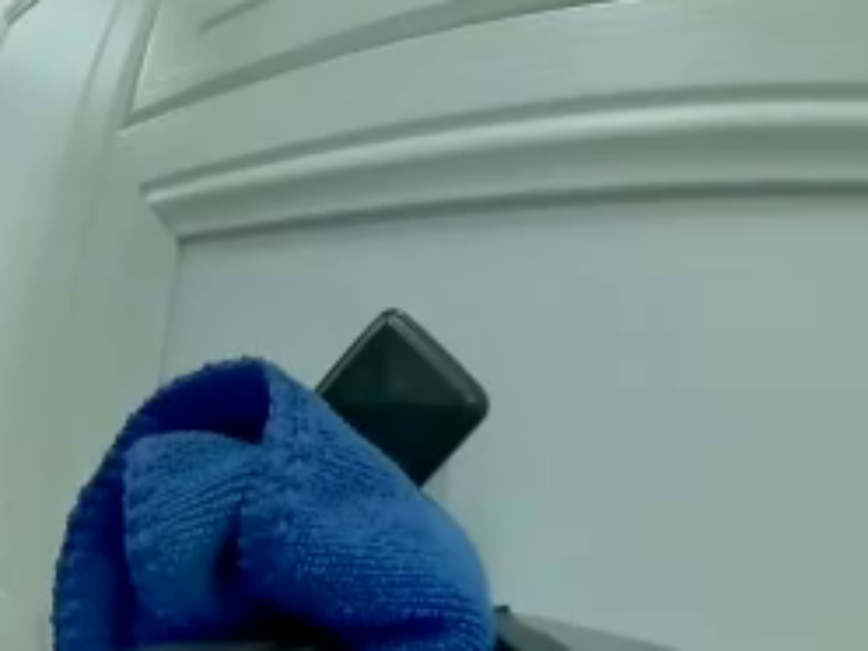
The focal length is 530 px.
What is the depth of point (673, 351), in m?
0.098
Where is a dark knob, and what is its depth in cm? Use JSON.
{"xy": [404, 390], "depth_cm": 9.9}
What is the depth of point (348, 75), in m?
0.135
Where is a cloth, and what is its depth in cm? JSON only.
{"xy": [299, 589], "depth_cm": 8.0}
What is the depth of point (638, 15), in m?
0.105
